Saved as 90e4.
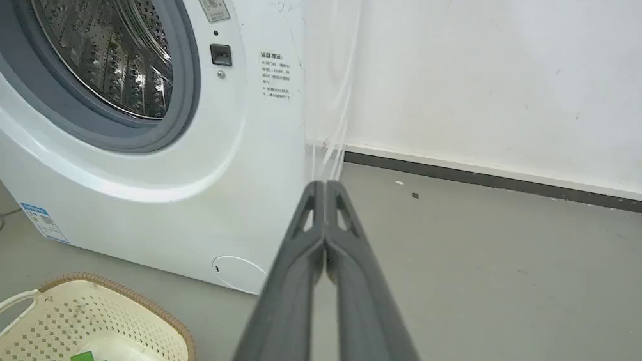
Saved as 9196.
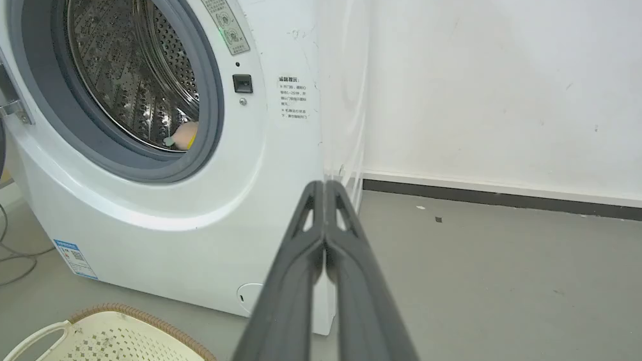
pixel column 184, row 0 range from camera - 13.3 inches
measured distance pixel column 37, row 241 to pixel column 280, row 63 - 38.6 inches
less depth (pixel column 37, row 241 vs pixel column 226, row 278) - Pixel column 226, row 278
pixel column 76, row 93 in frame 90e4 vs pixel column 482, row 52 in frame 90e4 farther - Pixel column 482, row 52 in frame 90e4
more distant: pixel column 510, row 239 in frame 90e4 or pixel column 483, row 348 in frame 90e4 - Pixel column 510, row 239 in frame 90e4
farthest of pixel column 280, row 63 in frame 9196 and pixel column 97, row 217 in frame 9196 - Pixel column 97, row 217 in frame 9196
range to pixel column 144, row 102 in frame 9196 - 26.2 inches
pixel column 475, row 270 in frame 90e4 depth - 28.1 inches
